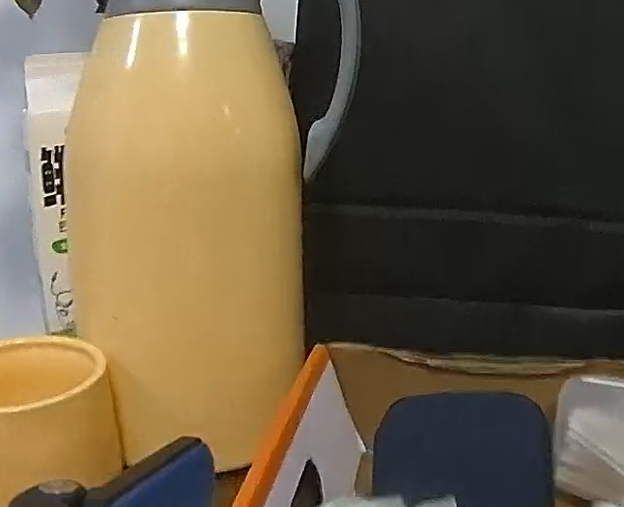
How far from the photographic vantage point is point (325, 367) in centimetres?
37.8

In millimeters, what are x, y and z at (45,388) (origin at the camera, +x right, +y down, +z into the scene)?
(-152, 74, 382)

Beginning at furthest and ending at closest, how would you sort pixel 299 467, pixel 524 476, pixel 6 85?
pixel 6 85 > pixel 299 467 > pixel 524 476

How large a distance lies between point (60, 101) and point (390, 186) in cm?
23.3

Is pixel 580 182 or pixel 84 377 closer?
pixel 84 377

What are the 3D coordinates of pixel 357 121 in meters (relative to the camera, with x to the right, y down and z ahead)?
(0.030, -0.091, 0.490)

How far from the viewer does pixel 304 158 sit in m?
0.391

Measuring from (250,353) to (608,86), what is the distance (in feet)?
0.934

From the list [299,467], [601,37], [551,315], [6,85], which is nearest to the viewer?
[299,467]

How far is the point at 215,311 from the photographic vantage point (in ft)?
1.236

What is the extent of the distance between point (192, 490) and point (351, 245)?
381mm

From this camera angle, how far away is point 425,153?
48.4 centimetres

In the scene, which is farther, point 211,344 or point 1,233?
point 1,233

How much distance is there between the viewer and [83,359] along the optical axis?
1.229 ft

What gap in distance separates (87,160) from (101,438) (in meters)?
0.141

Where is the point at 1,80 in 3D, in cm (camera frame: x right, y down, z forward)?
(-31.2, -16.7, 65.3)

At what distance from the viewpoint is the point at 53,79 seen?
0.464 metres

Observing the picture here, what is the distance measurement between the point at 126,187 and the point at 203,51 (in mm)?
79

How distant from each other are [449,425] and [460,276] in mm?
220

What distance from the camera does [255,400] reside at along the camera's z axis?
0.394 metres

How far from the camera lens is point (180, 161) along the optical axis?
35.7cm

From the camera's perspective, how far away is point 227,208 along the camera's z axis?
370mm

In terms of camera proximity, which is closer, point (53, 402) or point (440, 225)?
point (53, 402)
